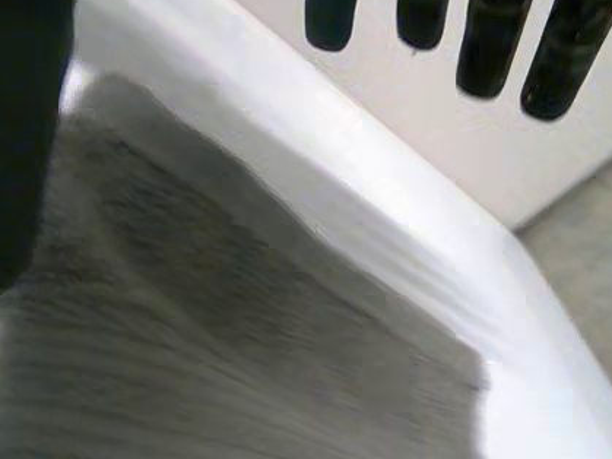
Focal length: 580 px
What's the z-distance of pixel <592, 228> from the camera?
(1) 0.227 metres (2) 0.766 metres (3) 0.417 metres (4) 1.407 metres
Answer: (2) 0.766 metres
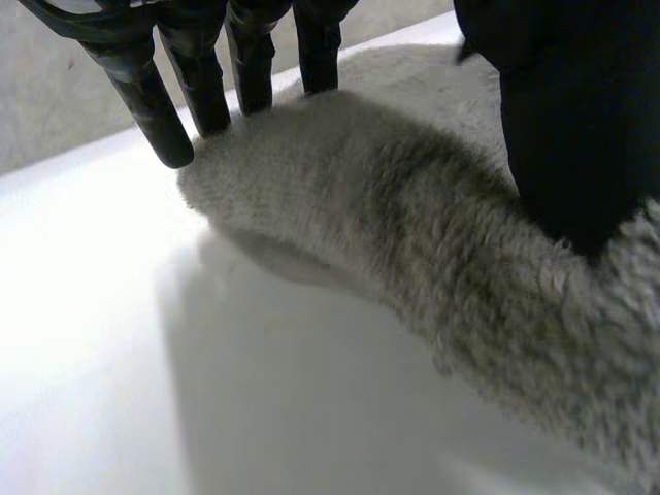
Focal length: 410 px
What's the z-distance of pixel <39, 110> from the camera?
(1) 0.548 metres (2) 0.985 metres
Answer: (1) 0.548 metres
